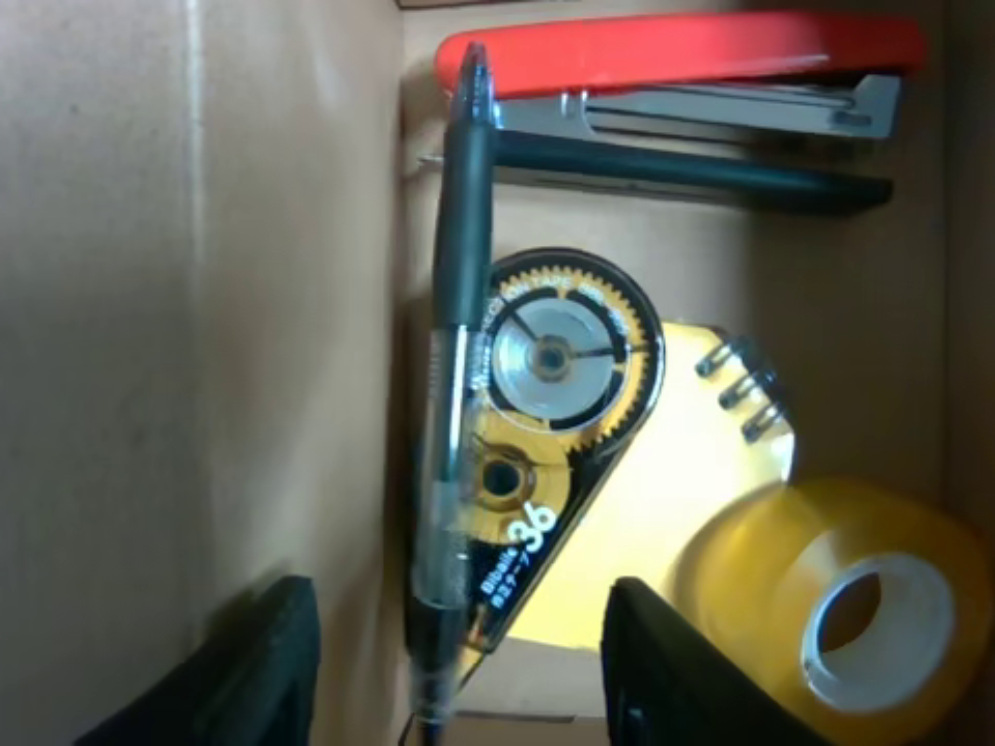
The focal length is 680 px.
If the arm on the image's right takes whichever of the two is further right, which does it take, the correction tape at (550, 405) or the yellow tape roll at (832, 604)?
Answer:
the yellow tape roll
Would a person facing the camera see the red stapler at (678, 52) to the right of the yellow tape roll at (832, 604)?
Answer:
yes
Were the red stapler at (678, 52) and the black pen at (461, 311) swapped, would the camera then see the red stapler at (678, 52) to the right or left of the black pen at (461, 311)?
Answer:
left
